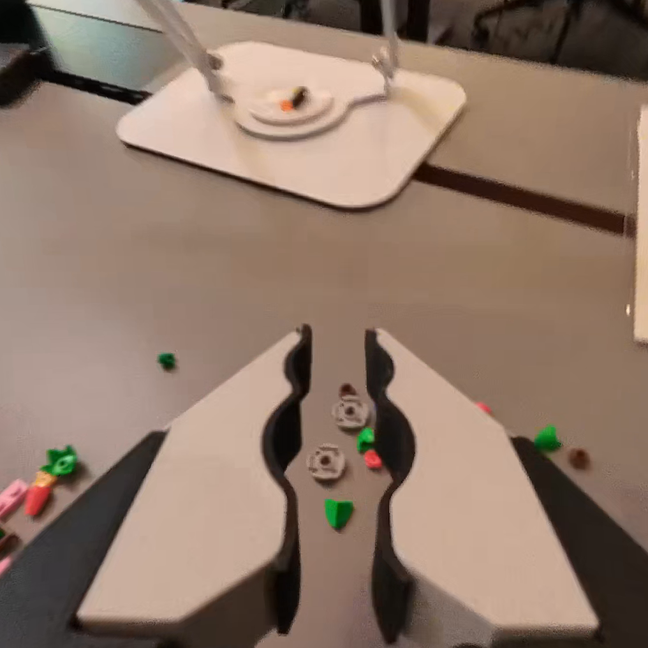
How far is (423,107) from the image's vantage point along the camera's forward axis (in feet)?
1.280

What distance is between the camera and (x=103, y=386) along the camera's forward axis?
253 mm

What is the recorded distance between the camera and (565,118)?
0.373m

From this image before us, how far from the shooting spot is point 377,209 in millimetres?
324

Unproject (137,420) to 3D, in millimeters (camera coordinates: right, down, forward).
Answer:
(-86, 47, 237)

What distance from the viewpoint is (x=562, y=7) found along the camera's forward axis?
2.140 m

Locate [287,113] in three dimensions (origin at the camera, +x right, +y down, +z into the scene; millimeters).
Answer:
(-24, -144, 383)

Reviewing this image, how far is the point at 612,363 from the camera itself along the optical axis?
0.766 feet

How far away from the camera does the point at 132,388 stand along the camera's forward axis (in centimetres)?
25.0

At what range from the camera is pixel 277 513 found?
2.97 inches

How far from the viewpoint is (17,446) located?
0.768ft
